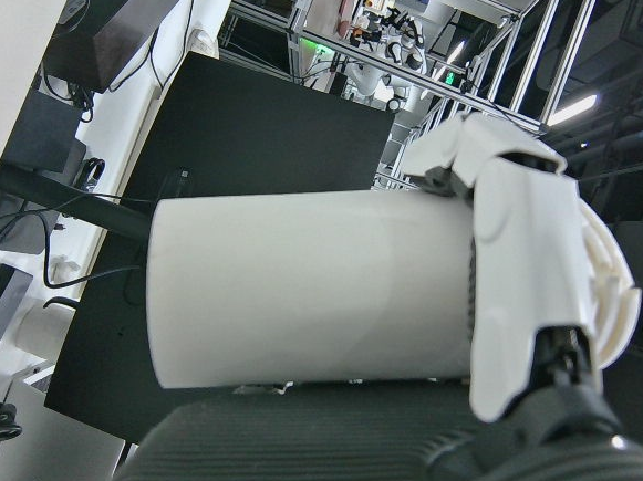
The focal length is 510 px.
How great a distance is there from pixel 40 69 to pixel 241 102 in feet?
0.810

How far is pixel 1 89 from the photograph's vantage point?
0.431 metres

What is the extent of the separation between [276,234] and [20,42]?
421 millimetres

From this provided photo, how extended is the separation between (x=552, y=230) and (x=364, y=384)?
65mm

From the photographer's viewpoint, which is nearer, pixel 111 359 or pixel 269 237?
pixel 269 237

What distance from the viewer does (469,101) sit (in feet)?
7.241

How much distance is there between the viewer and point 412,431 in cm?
10.3

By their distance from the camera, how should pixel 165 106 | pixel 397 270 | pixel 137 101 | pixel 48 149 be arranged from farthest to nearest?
1. pixel 137 101
2. pixel 165 106
3. pixel 48 149
4. pixel 397 270

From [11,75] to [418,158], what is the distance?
435 mm

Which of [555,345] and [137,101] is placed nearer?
[555,345]

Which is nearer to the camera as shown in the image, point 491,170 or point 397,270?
point 491,170

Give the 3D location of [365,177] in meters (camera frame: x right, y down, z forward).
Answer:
(0.060, -0.085, 0.688)

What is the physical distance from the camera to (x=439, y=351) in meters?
0.126

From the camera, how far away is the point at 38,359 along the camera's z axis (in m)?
0.894

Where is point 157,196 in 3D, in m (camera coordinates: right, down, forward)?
(-0.222, -0.060, 0.703)

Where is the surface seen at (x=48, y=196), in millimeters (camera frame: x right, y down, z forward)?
(-310, -50, 589)

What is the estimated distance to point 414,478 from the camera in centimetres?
8.8

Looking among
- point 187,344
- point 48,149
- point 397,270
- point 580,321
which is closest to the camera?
point 580,321

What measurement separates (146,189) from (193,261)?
0.622 m

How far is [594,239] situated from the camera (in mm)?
123

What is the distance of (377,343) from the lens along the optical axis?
12.5 cm

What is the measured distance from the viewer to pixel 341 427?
4.06 inches

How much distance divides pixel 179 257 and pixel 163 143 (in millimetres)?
637
